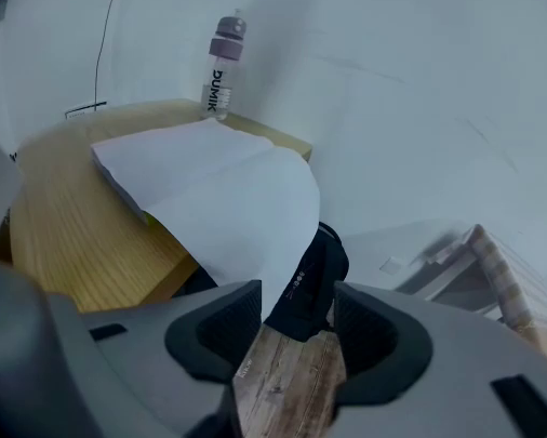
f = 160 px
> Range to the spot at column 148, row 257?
approx. 6.4 in
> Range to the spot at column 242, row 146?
approx. 10.7 in
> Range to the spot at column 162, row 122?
approx. 12.5 in
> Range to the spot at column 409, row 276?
approx. 23.1 in
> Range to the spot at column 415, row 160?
approx. 13.7 in
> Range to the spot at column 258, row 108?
approx. 18.6 in
